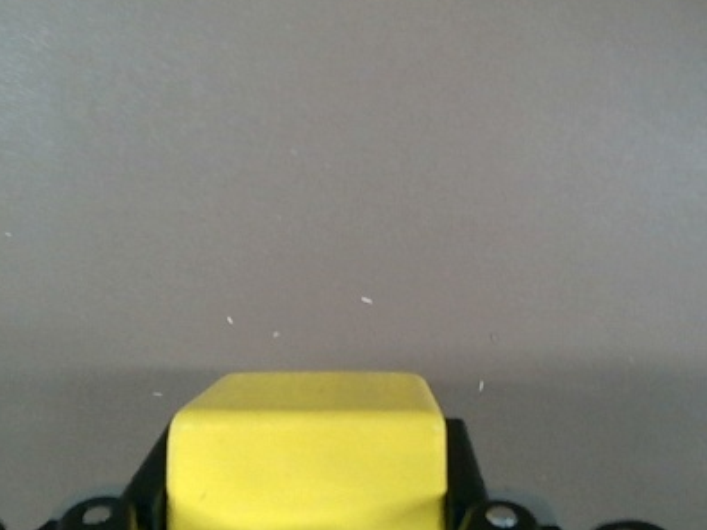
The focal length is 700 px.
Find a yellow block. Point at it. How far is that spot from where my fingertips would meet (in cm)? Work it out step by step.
Where the fingertips would meet: at (322, 457), depth: about 16.4 cm
Yellow block: at (310, 475), depth: about 11.7 cm
Forward = object depth - fingertip depth = 11.7 - 16.4 = -4.7 cm
Right of the fingertips: about 0.1 cm
Down from the fingertips: about -1.4 cm
Straight-line distance = sqrt(forward^2 + right^2 + down^2) = sqrt((-4.7)^2 + 0.1^2 + (-1.4)^2) = 4.9 cm
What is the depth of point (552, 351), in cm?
24.2
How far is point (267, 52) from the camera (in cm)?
23.9
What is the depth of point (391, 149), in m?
0.240
